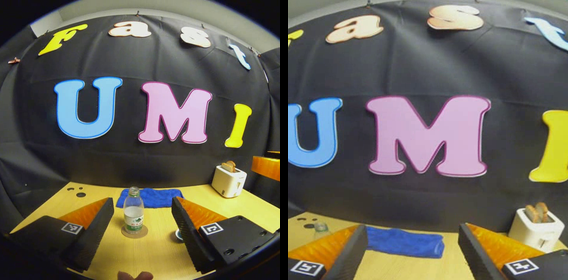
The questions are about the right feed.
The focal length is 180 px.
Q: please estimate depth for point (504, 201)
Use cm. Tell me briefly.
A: Point (504, 201) is at a depth of 54.4 cm.
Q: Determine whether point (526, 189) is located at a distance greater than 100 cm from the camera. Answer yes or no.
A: no
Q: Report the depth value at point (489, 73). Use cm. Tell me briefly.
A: Along the camera's viewing axis, point (489, 73) is 50.0 cm out.
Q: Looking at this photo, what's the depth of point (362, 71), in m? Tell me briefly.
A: Point (362, 71) sits 0.528 m from the camera.
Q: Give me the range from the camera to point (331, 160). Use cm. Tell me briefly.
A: The estimated depth of point (331, 160) from the camera is 56.6 cm.
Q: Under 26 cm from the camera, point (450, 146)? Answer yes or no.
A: no
